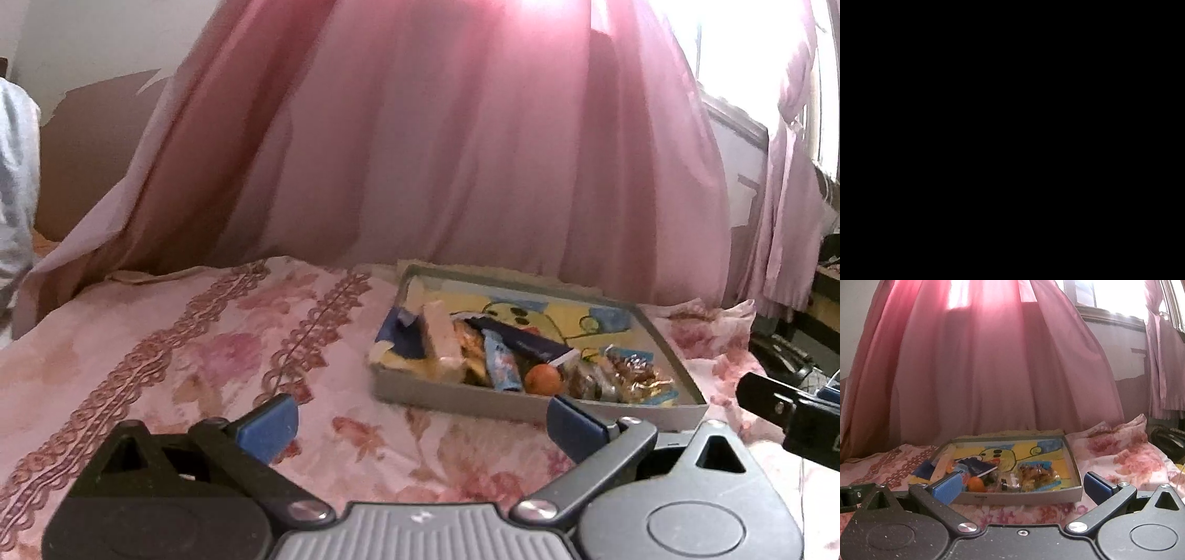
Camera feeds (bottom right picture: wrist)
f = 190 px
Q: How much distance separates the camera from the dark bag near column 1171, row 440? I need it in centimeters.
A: It's about 47 cm away.
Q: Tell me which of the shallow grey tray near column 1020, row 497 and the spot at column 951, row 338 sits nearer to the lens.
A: The shallow grey tray near column 1020, row 497 is nearer the lens.
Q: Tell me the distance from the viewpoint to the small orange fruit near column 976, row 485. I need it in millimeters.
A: Its depth is about 329 mm.
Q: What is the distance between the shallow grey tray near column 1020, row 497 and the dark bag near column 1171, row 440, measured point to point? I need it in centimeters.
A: That's roughly 56 cm.
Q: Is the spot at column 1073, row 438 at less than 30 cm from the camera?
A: No
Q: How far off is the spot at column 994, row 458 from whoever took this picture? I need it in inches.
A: Roughly 18 in.
